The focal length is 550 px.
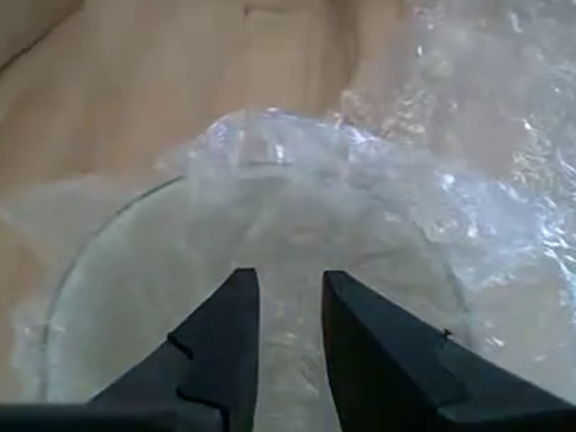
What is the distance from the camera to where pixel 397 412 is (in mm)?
68

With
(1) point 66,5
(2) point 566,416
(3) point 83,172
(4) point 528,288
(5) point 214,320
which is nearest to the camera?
(2) point 566,416

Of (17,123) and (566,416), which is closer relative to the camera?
(566,416)

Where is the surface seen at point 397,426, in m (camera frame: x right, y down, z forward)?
(0.013, 0.026, 0.068)

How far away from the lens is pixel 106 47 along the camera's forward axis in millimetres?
364

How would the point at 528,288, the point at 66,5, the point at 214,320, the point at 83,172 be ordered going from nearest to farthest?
the point at 214,320, the point at 528,288, the point at 83,172, the point at 66,5

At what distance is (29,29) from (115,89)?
0.285 ft

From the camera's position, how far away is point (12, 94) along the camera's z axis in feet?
1.079

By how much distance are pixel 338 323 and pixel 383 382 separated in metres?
0.020

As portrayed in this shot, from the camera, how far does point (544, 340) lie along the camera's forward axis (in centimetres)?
21.0

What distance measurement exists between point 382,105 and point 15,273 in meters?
0.212

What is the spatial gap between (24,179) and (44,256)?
0.058 m

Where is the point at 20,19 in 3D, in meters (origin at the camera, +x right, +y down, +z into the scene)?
(-0.177, -0.130, 0.343)

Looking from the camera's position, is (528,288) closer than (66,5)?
Yes

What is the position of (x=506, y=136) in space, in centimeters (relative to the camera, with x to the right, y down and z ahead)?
(11.2, -4.1, 28.9)

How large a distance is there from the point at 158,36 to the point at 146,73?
45mm

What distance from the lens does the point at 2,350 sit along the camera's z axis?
0.214 meters

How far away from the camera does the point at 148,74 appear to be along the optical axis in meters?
0.342

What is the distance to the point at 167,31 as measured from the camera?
1.243ft

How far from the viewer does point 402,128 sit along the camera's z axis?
0.299 meters

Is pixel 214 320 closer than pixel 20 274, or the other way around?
pixel 214 320

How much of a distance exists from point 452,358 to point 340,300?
0.023 m

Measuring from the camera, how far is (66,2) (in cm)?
38.2
